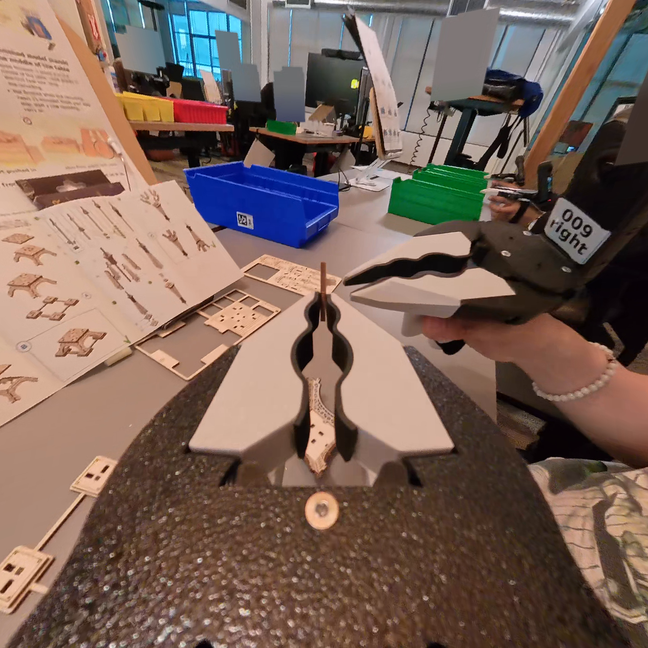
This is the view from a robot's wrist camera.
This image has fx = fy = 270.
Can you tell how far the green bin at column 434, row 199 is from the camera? 33.3 inches
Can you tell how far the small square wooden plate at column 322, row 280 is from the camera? 6.0 inches
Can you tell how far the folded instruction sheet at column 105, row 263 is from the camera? 12.2 inches
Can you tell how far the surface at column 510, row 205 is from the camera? 39.5 inches
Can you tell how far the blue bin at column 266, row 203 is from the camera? 21.6 inches
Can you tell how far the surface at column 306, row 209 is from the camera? 28.7 inches
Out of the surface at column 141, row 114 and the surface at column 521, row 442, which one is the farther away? The surface at column 141, row 114
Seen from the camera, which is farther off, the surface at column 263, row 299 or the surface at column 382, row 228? The surface at column 382, row 228
